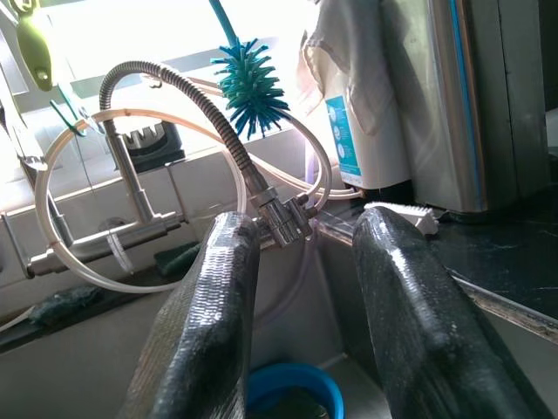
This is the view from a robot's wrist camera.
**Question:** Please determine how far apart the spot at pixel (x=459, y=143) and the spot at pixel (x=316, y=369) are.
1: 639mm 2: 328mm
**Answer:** 2

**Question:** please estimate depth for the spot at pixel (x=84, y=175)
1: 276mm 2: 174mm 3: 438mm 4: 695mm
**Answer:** 3

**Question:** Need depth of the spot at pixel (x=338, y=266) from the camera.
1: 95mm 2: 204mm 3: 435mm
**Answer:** 3

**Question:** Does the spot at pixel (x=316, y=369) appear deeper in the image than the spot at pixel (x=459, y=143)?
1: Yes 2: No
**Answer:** 1

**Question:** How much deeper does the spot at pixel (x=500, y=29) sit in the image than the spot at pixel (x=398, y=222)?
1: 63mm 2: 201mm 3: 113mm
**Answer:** 2

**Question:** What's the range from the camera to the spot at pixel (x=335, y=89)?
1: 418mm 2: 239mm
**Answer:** 1

